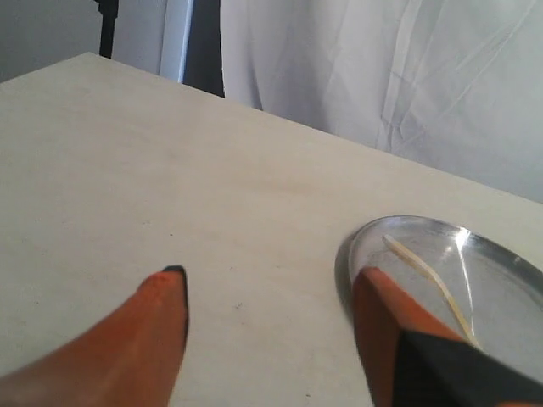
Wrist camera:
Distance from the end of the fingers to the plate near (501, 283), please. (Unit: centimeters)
42
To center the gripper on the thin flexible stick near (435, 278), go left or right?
right
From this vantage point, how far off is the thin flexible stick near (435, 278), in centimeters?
43
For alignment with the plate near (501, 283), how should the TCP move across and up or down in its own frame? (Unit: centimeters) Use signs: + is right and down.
(24, 19)
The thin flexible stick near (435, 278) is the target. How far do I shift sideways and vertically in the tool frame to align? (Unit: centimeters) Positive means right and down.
(17, 17)
